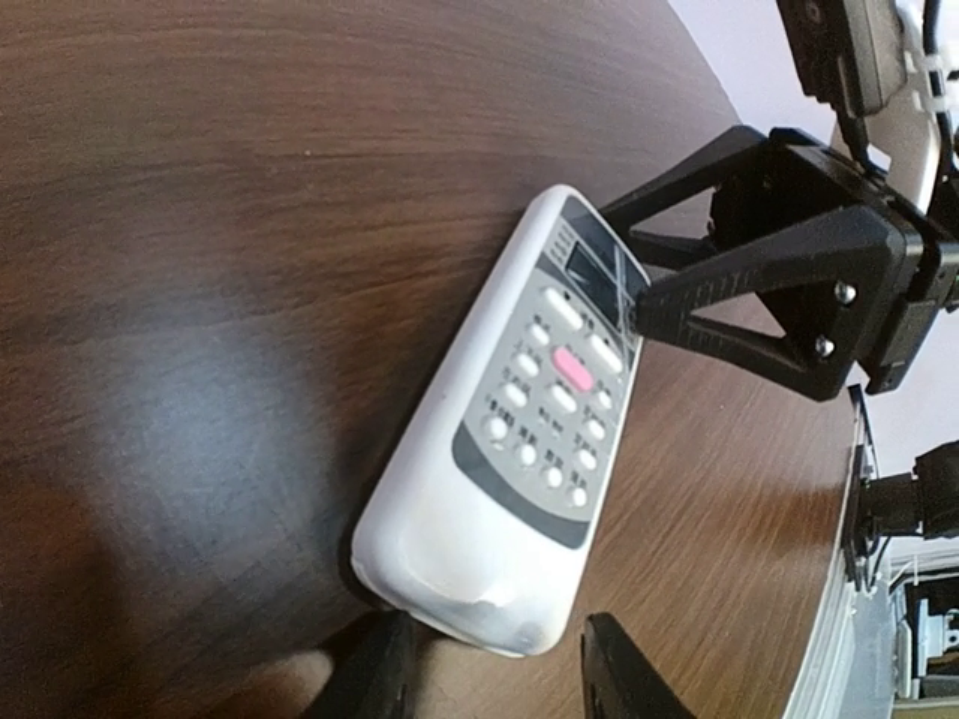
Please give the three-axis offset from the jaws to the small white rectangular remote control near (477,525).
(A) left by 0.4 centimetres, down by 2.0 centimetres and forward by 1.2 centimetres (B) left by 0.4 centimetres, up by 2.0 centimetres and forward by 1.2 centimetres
(B) left by 0.4 centimetres, up by 2.0 centimetres and forward by 1.2 centimetres
